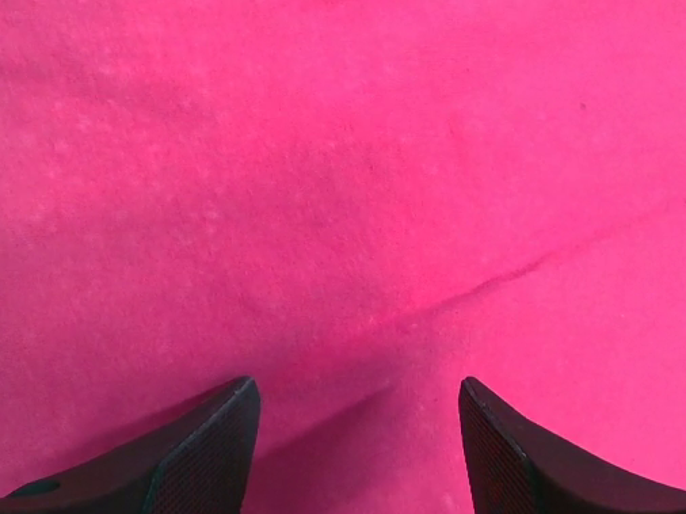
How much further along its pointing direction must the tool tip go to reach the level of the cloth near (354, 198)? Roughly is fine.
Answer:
5 cm.
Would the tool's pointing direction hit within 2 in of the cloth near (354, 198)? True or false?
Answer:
True.
